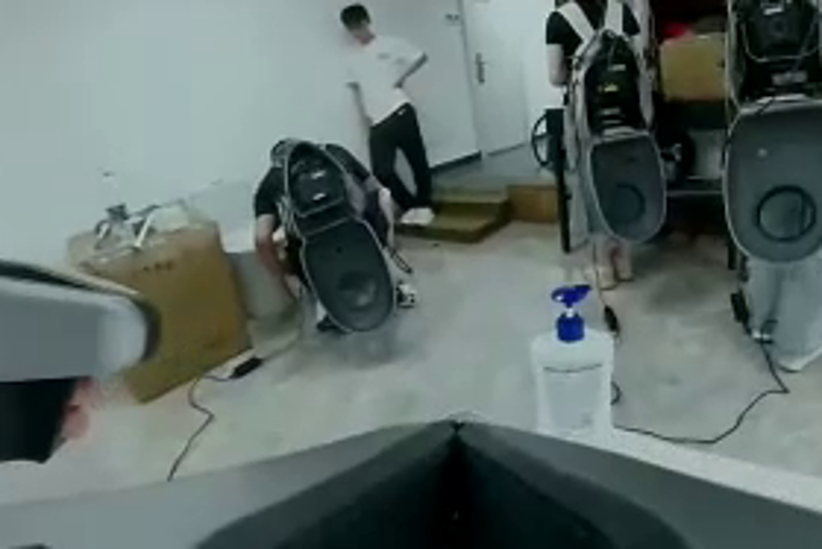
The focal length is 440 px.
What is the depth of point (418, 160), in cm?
341.4
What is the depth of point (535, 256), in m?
2.62
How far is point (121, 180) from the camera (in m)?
2.11
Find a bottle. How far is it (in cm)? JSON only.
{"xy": [573, 362], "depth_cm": 45.1}
